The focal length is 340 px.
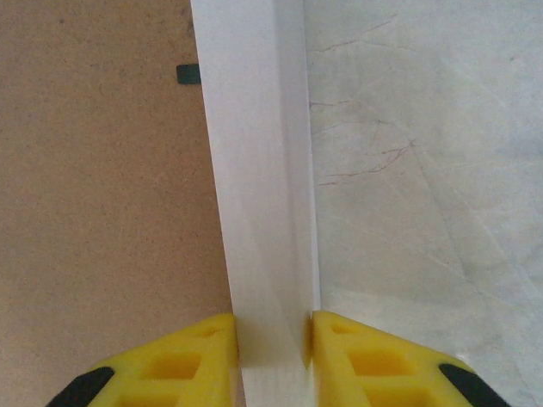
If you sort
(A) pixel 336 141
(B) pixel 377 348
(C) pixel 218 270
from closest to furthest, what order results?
1. (B) pixel 377 348
2. (A) pixel 336 141
3. (C) pixel 218 270

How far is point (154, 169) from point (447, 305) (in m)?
0.099

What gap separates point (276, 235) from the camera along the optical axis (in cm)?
7.6

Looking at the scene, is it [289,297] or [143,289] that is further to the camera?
[143,289]

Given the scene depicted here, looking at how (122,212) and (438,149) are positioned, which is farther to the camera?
(122,212)

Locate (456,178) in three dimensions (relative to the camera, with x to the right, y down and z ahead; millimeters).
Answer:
(47, -6, 86)

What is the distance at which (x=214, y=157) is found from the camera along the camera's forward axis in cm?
7.4

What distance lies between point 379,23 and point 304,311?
0.235 feet

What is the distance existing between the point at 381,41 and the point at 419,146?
2.8cm

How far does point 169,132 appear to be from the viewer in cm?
10.6

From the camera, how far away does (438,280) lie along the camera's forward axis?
9.5 cm

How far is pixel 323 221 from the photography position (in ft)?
0.327

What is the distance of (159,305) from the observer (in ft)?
0.420

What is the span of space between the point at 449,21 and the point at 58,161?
0.426 feet

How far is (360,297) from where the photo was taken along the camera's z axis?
10.3 centimetres

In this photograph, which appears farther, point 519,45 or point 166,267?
point 166,267

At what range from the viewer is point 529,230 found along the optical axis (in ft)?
0.278

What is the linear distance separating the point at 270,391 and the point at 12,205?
0.125m

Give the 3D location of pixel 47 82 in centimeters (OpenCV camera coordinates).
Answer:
(-7.7, -4.2, 11.4)

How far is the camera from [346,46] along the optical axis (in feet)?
0.278

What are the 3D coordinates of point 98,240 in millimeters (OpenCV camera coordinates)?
(-66, 14, 128)

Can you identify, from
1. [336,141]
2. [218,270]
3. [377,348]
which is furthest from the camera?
[218,270]
